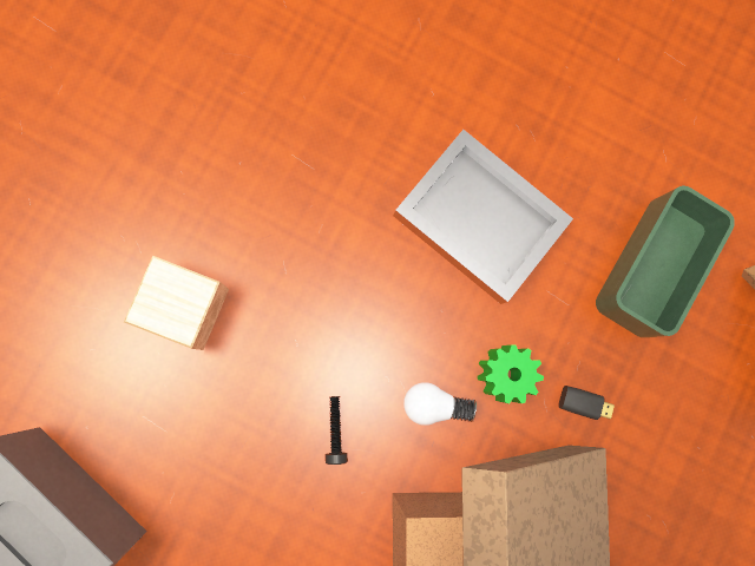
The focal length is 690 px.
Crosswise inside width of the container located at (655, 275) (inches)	1.3
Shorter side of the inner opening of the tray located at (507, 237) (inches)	1.8
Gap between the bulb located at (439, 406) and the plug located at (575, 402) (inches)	1.9
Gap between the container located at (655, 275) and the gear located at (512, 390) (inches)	1.9
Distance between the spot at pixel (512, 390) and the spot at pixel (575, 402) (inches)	1.5
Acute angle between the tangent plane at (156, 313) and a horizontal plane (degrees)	0
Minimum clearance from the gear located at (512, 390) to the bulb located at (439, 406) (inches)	0.3
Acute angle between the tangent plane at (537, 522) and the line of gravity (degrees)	44
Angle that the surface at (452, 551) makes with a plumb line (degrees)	90
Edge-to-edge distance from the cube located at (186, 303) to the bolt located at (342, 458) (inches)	2.7
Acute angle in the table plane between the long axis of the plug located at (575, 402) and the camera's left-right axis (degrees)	17
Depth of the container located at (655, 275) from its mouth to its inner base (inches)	1.0
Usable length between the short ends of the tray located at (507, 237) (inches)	2.5
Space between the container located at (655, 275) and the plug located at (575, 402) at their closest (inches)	1.5
